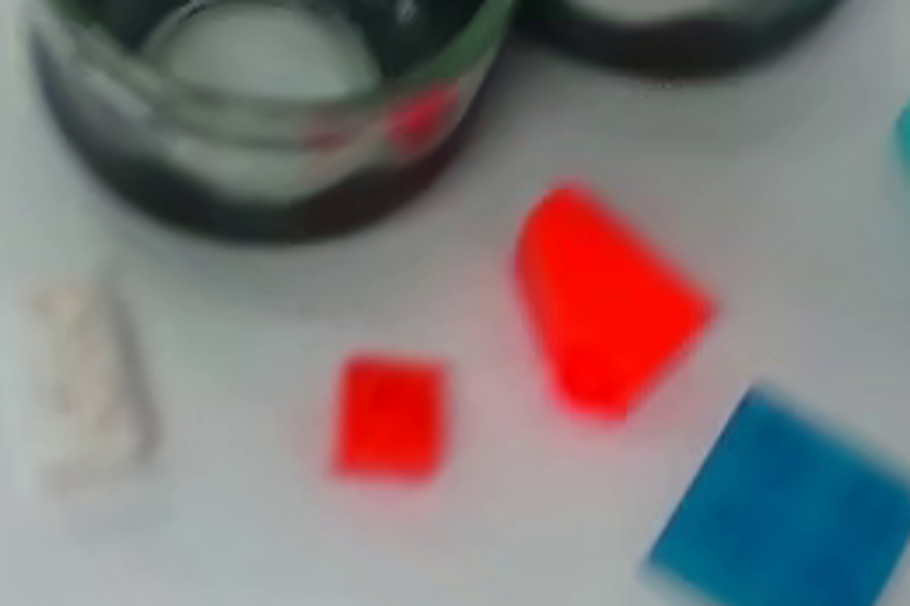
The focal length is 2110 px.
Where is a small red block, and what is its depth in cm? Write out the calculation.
Pixel: (614, 306)
Opposite edges: (519, 244), (661, 369)
Apparent span = sqrt((661 - 519)^2 + (369 - 244)^2) = 189 px
True span ≈ 3.0 cm
Depth = focal length * true span / apparent span = 2110 * 3.0 / 189 = 33.5 cm
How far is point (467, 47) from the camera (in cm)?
31.1
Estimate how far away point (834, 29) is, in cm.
37.7
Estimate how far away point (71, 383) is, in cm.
32.2
